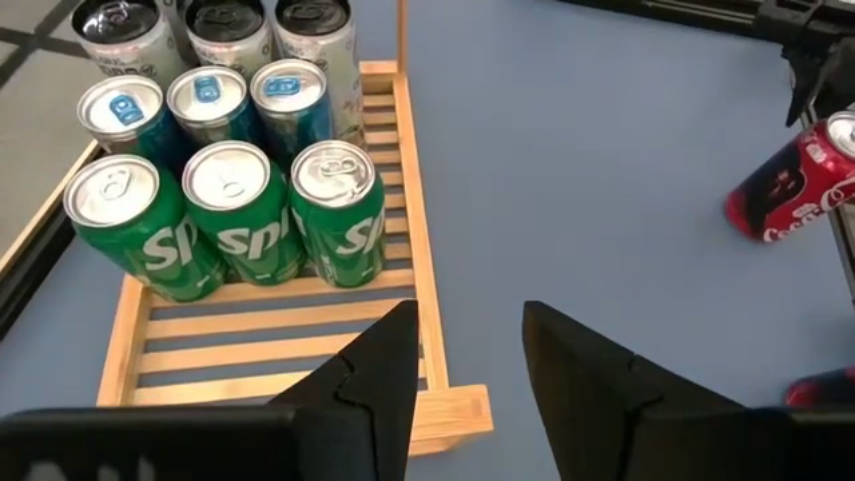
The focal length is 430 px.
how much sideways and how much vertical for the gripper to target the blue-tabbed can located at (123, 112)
Move 21.4 cm to the left and 4.0 cm up.
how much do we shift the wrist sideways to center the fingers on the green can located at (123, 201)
20.3 cm to the left, more or less.
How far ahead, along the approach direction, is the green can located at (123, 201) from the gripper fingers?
16.3 cm forward.
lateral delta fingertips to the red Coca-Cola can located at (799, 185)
Something like 30.3 cm to the right.
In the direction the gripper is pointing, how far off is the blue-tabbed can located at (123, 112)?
The blue-tabbed can located at (123, 112): 19.7 cm.
